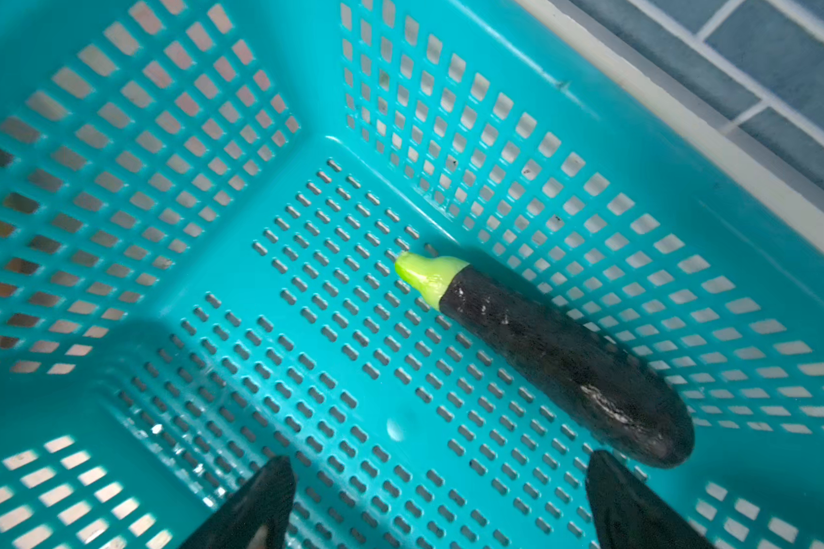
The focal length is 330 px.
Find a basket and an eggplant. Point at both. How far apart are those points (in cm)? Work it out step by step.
Basket: pixel (217, 141), depth: about 15.8 cm
Eggplant: pixel (606, 389), depth: about 15.7 cm
Difference across the image: about 21.6 cm
Depth difference = 15.8 - 15.7 = 0.1 cm
Total distance = sqrt(difference across the image^2 + depth difference^2) = sqrt(21.6^2 + 0.1^2) = 21.6 cm
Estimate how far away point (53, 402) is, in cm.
15.7
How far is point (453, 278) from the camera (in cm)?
16.6
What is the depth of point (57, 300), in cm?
14.4
